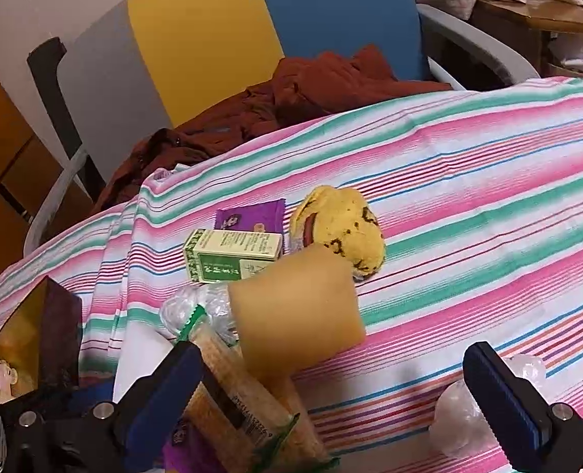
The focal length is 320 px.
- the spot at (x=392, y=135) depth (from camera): 29.9 centimeters.
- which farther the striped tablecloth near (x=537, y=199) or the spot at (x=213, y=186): The spot at (x=213, y=186).
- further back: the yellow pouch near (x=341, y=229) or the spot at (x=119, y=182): The spot at (x=119, y=182).
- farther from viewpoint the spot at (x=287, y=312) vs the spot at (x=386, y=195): The spot at (x=386, y=195).
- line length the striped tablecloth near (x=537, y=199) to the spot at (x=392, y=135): 15.7 centimeters.
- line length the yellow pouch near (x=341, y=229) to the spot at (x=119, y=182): 60.7 centimeters.
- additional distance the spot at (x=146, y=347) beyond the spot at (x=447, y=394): 5.2 centimeters.
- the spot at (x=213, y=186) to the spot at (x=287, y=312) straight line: 23.0 centimeters.
